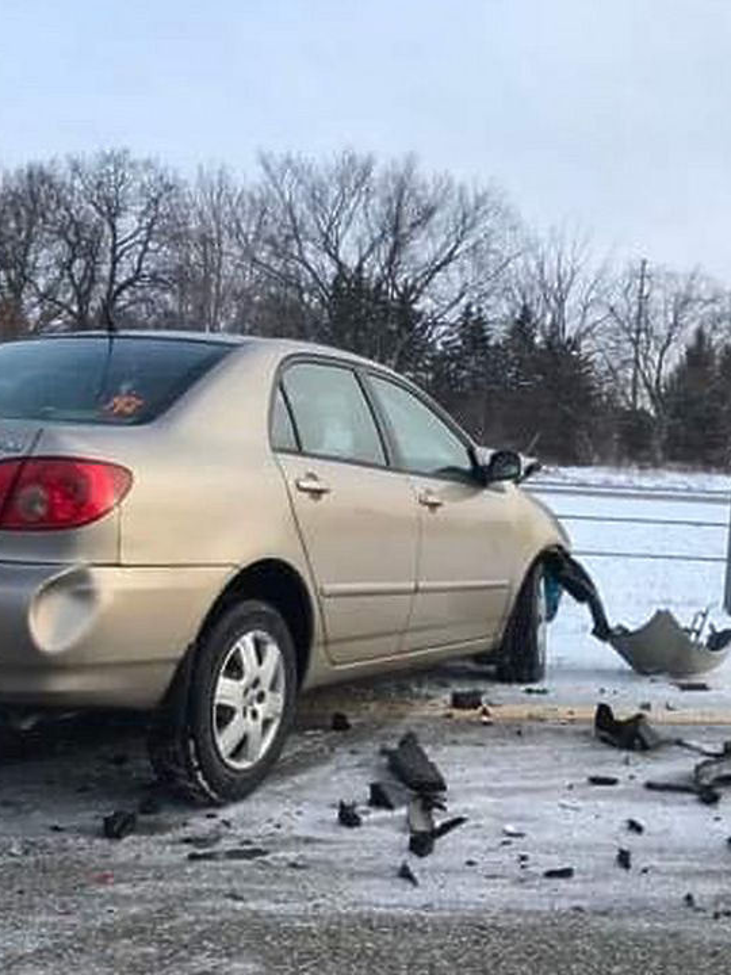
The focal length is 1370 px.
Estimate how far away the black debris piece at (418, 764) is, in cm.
495.7
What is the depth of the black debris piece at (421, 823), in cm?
433.2
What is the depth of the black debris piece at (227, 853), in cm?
402.3
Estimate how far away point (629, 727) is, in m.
5.723
